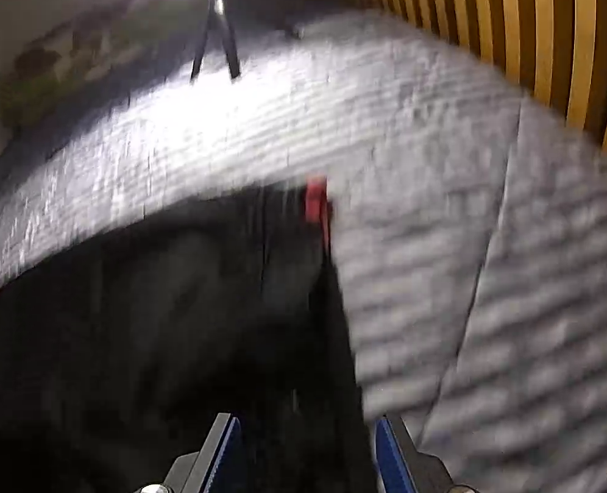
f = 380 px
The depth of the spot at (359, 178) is 29.4 cm.
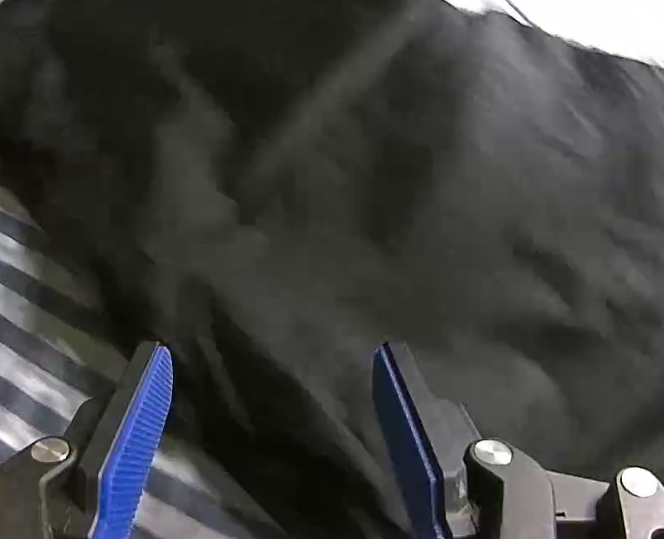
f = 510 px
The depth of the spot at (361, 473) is 14.9 cm.
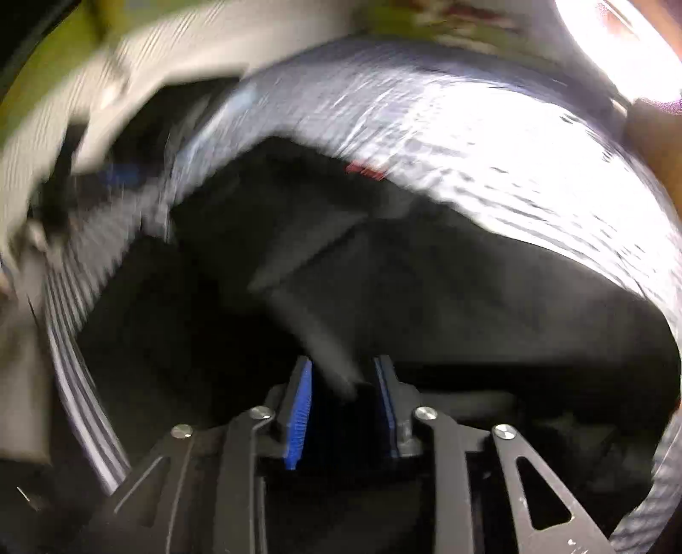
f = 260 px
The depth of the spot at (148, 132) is 30.3 cm.
